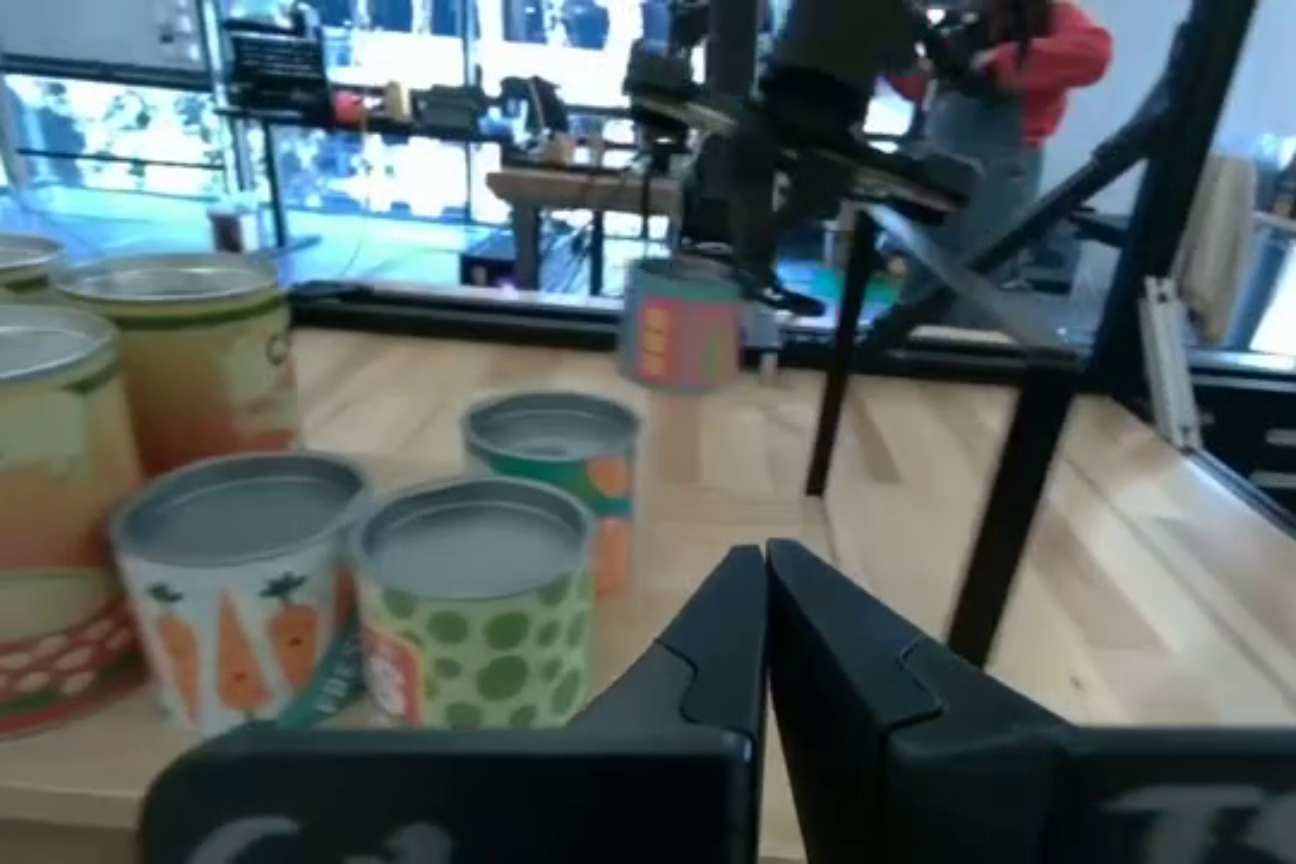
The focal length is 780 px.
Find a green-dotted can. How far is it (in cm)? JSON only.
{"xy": [471, 548], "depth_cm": 22.4}
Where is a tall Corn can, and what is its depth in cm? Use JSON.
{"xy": [27, 469], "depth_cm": 18.8}
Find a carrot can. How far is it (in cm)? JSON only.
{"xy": [226, 536], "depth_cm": 22.0}
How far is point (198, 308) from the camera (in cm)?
25.4
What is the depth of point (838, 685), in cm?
7.1
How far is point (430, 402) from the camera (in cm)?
54.8
